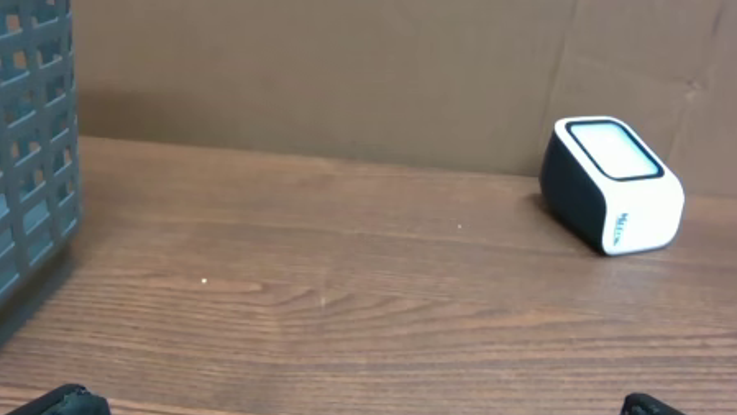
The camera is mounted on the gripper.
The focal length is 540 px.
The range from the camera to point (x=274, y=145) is 641 millimeters.
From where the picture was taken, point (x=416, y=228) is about 497 millimeters away.
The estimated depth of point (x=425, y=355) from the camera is 349 millimeters.
